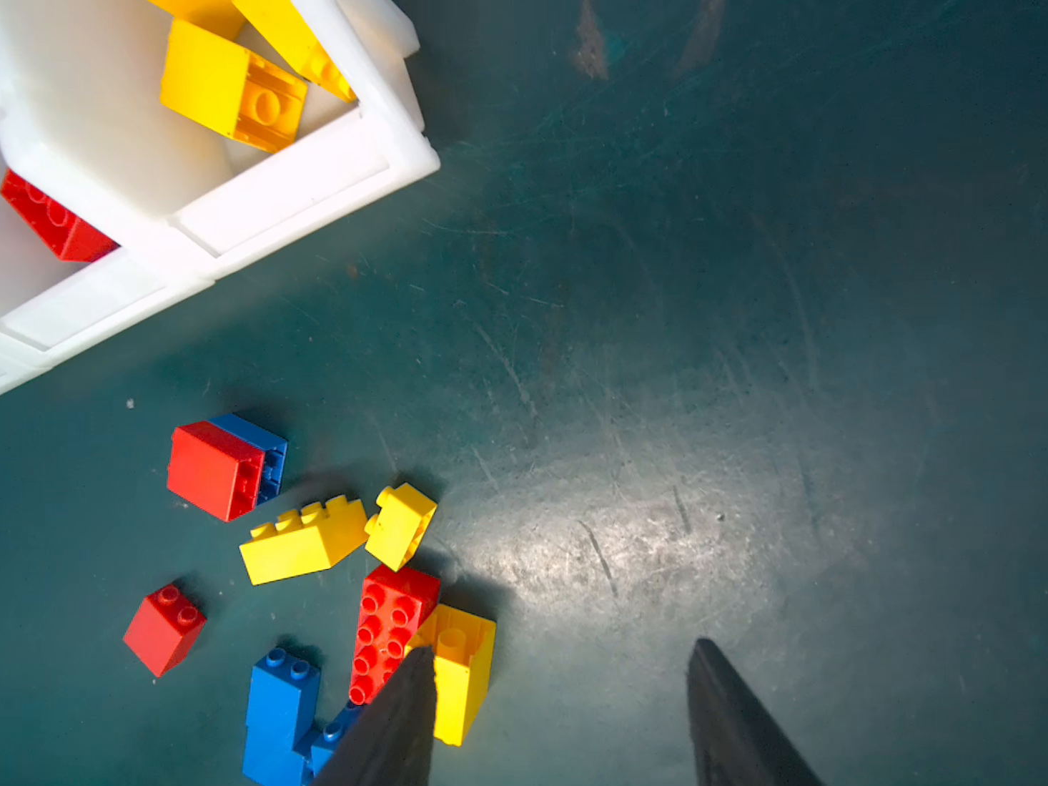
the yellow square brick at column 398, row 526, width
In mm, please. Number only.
25
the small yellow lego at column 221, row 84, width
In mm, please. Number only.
31
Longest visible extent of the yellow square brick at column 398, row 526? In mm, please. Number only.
36
